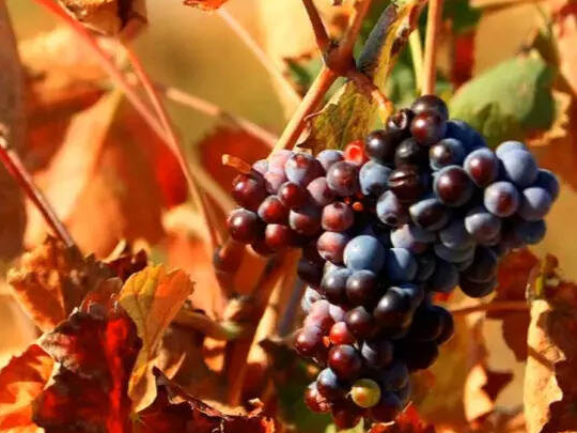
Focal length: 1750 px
Determine the physical width of the dark purple grape at (364, 288). No need to be exact. Spell it out. Answer: thirteen millimetres
Width of the grape cluster at (389, 243) please. No need to be exact. Spell it out. Answer: one hundred two millimetres
how long is the brown dried leaf at (152, 322)
No need to be exact. Spell it out. Answer: fifty-two millimetres
hey which is further back, the thin twig at (175, 144) or the dark purple grape at (364, 288) Answer: the thin twig
